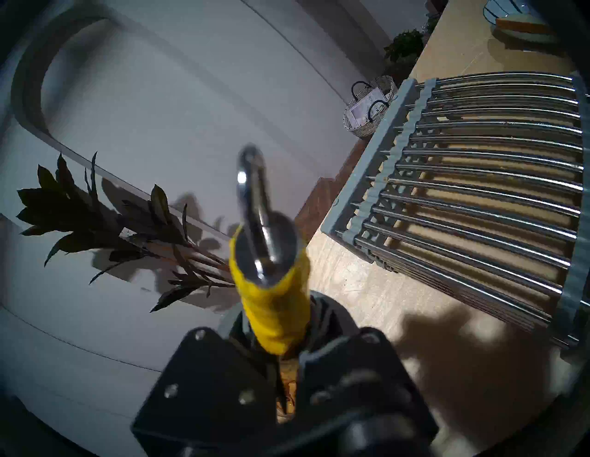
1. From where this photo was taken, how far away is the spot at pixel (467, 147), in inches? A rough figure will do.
9in.
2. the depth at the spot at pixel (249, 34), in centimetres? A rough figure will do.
Roughly 117cm.
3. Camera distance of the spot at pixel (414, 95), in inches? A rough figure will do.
Depth: 9in.
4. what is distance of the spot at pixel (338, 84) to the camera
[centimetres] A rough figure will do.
I'd say 172cm.
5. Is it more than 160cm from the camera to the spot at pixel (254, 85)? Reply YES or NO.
NO
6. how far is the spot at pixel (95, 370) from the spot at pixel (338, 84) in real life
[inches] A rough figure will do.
I get 112in.
